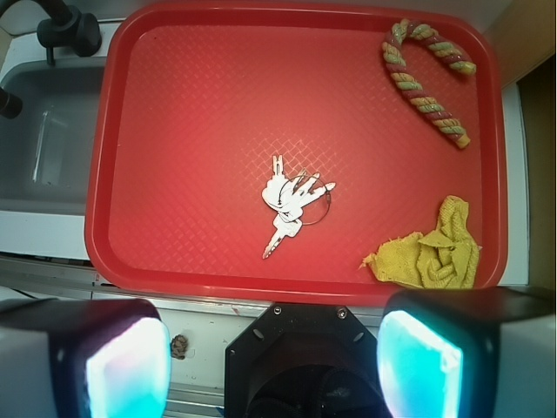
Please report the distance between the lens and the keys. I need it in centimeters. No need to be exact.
29 centimeters
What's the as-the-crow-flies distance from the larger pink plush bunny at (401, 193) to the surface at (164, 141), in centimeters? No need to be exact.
larger pink plush bunny not visible
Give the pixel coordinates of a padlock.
not in view
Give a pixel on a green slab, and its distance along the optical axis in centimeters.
no green slab in view
